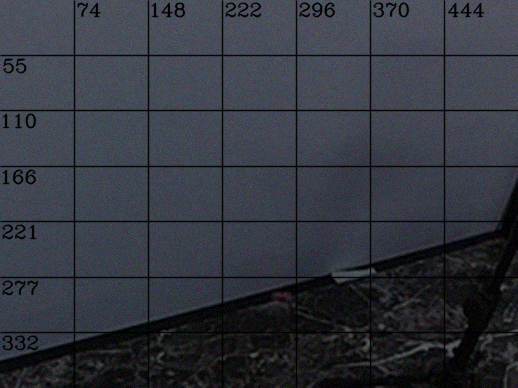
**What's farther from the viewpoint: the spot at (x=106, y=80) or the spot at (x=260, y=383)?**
the spot at (x=260, y=383)

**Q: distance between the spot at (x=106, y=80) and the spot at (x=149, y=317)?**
about 27.3 cm

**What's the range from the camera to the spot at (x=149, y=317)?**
about 67.3 cm

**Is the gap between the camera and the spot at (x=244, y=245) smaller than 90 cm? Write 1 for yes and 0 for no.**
1

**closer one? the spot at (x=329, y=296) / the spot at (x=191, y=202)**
the spot at (x=191, y=202)

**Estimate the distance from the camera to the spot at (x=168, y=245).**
about 64.0 cm

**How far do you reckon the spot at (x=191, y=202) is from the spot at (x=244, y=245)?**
about 9.6 cm

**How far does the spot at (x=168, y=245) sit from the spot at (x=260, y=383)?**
about 16.4 cm

